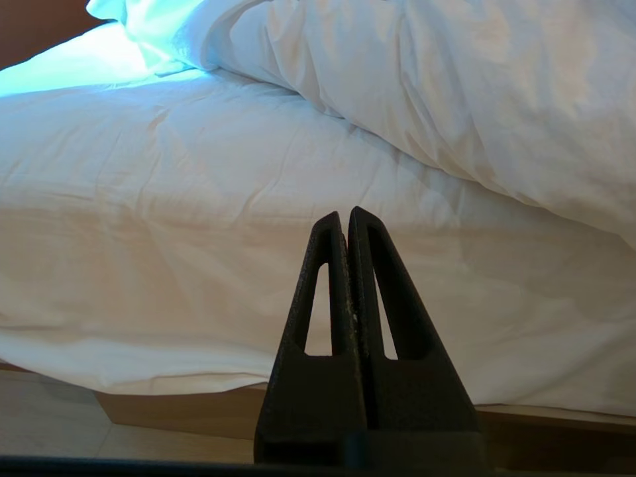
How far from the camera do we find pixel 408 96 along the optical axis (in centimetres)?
34.9

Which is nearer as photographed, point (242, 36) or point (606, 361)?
point (606, 361)

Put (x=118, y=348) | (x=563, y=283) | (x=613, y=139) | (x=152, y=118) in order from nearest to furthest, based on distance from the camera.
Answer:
(x=613, y=139) → (x=563, y=283) → (x=152, y=118) → (x=118, y=348)

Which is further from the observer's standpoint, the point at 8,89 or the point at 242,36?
the point at 8,89

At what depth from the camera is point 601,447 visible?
19.28 inches

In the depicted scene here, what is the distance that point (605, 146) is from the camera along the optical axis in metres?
0.266

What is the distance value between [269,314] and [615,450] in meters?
0.420

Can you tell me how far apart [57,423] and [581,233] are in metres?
0.895

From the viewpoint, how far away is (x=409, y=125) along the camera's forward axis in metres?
0.359

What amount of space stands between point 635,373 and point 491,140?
0.991ft

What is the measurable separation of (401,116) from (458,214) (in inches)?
3.82

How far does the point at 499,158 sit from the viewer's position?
0.984 ft

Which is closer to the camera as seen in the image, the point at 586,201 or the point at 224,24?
the point at 586,201

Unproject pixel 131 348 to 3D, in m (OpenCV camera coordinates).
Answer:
(-0.227, 0.134, 0.518)

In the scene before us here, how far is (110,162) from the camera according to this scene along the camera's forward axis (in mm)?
426

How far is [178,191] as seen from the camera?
1.325 ft

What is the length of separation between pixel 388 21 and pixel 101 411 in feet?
2.701

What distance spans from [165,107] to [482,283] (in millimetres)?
388

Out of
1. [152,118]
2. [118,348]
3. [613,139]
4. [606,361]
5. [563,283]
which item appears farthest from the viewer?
[118,348]

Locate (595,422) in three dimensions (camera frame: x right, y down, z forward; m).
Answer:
(0.294, 0.195, 0.458)

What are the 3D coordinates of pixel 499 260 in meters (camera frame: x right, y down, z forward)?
(0.160, 0.019, 0.385)

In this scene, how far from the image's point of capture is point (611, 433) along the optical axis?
0.466m

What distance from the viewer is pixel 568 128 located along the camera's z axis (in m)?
0.274
